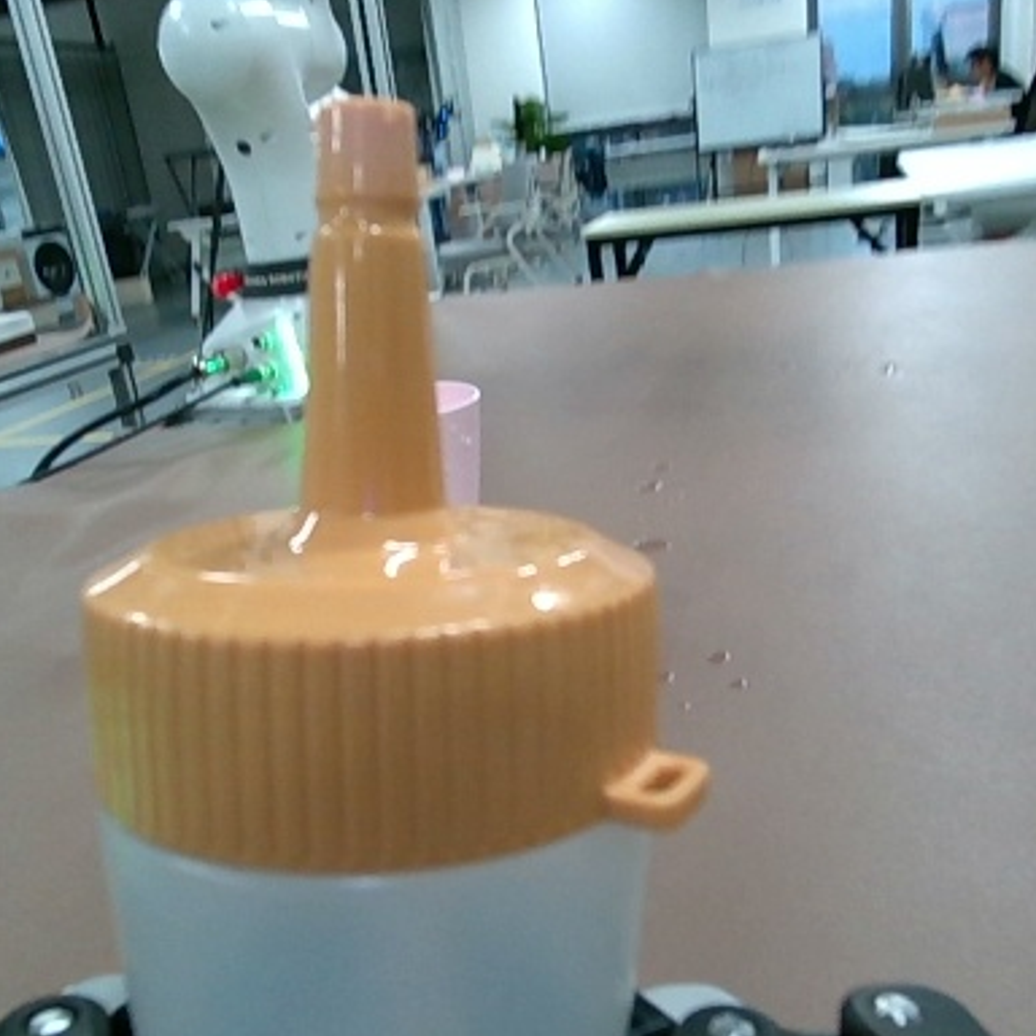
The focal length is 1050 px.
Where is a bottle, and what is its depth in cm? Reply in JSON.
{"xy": [389, 786], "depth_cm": 7.3}
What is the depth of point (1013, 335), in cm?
96.6
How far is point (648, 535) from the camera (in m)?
0.63
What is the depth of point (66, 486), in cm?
90.3
